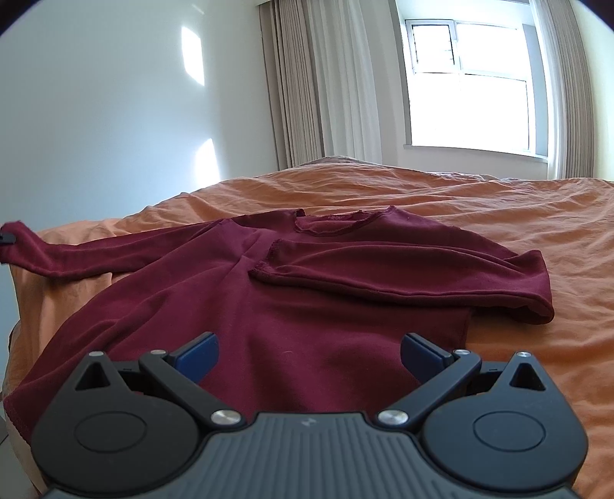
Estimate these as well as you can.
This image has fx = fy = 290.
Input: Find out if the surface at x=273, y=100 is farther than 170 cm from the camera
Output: Yes
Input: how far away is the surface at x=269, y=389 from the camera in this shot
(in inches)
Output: 6 in
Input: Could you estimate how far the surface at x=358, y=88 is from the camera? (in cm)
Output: 227 cm
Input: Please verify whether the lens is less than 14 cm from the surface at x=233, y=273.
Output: No
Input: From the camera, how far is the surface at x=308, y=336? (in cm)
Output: 22 cm
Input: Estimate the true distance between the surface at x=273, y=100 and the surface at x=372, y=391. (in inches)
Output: 124 in
